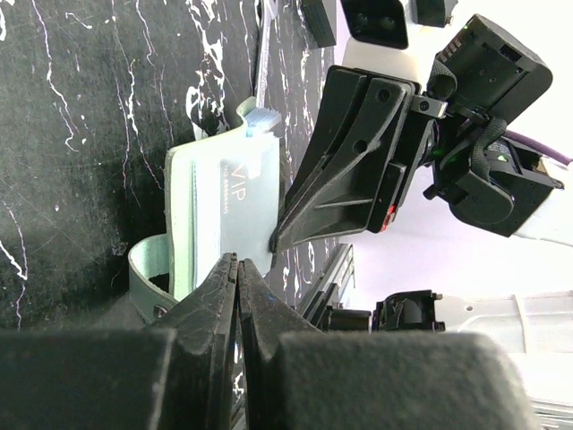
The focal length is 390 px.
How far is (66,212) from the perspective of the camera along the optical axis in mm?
133

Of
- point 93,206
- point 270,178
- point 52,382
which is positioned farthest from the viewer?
point 270,178

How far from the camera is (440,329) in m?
0.470

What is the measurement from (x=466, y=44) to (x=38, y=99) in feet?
0.922

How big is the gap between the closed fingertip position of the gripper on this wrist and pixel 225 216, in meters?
0.041

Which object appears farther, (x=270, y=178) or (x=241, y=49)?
(x=241, y=49)

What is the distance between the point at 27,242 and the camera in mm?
117

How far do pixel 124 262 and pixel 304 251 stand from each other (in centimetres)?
31.9

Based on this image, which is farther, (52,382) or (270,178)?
(270,178)

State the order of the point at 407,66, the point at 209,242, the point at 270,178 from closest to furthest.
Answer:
the point at 209,242 → the point at 270,178 → the point at 407,66

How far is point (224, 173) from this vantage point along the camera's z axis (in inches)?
6.93

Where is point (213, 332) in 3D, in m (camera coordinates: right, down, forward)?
(-0.015, 0.023, 0.075)

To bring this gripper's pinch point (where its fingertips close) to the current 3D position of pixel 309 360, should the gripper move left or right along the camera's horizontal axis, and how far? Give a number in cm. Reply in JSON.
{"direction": "right", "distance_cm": 2.1}

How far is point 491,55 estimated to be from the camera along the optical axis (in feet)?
0.934

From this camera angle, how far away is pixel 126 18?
16.8 centimetres

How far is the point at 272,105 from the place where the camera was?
0.365 m

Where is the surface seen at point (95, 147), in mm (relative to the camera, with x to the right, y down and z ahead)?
(-77, -27, 148)

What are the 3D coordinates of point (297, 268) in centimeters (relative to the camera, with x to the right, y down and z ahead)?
(1.1, 5.9, 43.6)

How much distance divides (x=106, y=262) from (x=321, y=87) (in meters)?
0.497

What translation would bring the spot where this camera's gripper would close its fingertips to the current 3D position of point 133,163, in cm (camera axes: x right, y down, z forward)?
(-5.1, -4.3, 2.3)

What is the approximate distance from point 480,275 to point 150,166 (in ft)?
2.342

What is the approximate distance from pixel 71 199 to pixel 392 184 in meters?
0.197

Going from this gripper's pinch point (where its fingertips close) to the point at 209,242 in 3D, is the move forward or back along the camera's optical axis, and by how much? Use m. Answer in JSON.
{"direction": "forward", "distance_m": 0.025}

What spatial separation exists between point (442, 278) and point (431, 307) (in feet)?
0.990

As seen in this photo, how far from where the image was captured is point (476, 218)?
0.329 m

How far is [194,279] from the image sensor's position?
16.8 cm

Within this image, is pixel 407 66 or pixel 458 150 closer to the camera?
pixel 407 66
